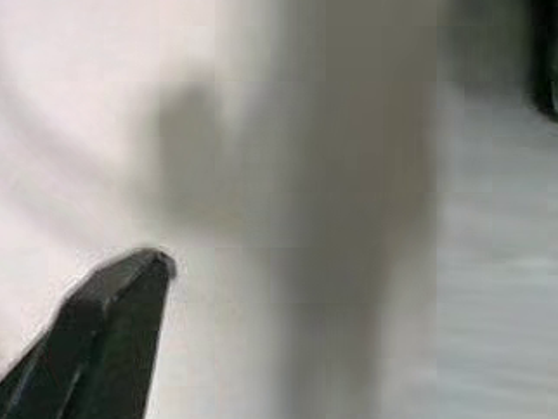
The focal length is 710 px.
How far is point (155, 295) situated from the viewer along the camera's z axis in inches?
4.28

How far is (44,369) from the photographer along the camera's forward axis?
80 mm

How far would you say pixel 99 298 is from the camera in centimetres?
9.0

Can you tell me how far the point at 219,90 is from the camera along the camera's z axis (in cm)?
18.9
